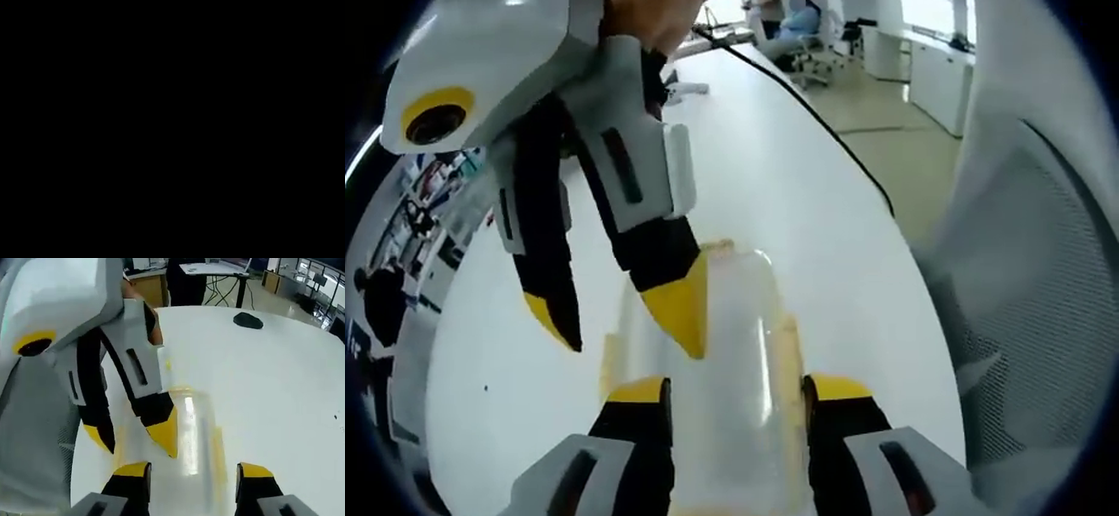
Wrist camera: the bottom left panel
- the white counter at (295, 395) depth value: 23.9 centimetres
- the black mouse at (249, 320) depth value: 39.4 centimetres
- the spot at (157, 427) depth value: 11.2 centimetres
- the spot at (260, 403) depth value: 24.1 centimetres
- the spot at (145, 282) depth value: 141.6 centimetres
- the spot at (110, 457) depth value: 21.1 centimetres
